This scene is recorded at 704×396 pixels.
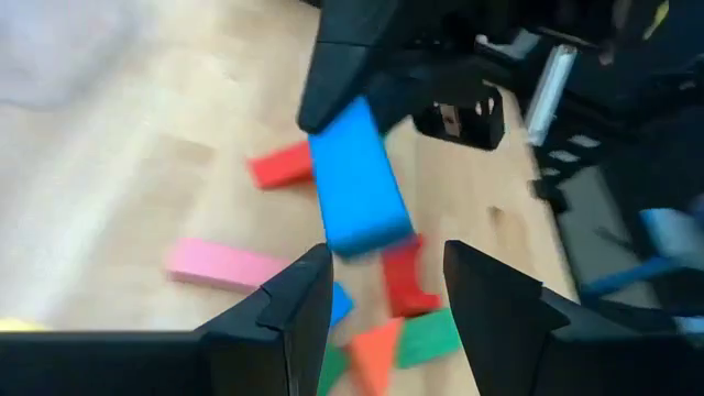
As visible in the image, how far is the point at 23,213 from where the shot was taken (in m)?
0.214

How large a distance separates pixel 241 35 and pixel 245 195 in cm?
20.1

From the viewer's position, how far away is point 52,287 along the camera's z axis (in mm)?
200

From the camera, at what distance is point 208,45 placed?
13.80 inches

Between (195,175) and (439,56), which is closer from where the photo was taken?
(439,56)

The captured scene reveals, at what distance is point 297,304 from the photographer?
6.8 centimetres

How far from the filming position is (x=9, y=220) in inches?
8.27

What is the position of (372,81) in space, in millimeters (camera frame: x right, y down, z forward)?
(6, -43, 128)

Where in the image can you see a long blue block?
(354, 188)

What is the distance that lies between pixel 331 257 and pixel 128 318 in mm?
176

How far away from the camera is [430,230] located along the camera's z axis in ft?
1.088

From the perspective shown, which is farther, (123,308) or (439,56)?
(123,308)

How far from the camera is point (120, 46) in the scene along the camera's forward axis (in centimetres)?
30.9

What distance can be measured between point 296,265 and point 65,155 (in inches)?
9.67

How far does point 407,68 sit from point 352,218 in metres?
0.077

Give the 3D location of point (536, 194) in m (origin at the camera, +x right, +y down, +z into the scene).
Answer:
(0.215, -0.009, 0.421)

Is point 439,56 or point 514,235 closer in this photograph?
point 439,56

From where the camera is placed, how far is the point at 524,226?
38.4 cm
